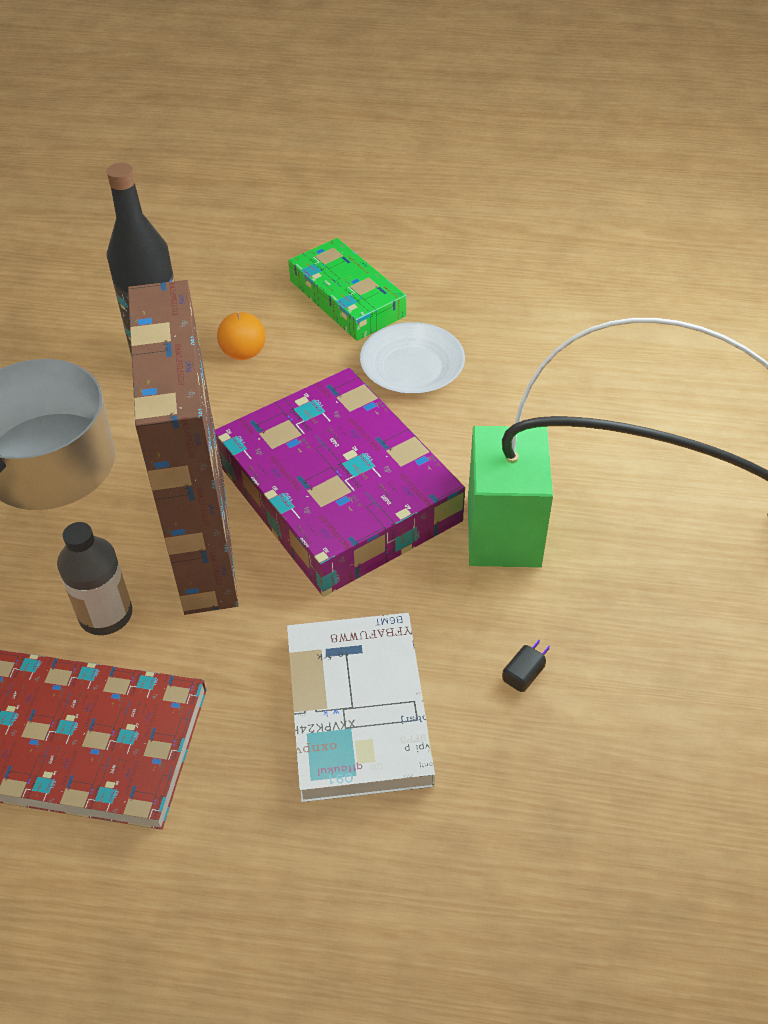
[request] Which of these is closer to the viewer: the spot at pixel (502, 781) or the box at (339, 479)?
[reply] the spot at pixel (502, 781)
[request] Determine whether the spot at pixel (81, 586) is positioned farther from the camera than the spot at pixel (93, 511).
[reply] no
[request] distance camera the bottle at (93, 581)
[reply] 116.7 centimeters
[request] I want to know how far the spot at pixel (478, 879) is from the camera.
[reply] 105.7 centimeters
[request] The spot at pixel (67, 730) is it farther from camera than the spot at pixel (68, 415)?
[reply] no
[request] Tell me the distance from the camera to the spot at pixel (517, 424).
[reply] 119.5 centimeters
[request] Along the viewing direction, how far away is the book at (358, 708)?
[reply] 114.6 centimeters
